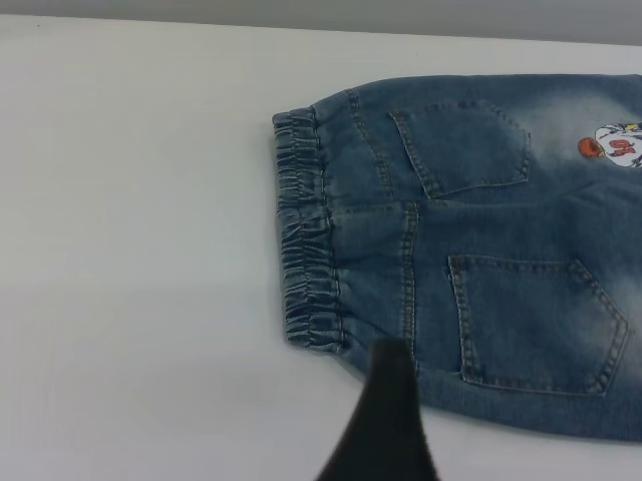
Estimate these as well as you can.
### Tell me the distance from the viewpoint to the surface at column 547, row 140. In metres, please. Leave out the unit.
0.589

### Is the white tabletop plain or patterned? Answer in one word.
Plain

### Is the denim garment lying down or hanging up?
The denim garment is lying down on the table.

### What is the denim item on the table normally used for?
Wearing as clothing

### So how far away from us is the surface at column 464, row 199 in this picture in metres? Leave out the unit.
0.543

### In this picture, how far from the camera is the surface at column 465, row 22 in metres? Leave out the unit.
0.787

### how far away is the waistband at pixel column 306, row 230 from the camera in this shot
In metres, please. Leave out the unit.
0.498

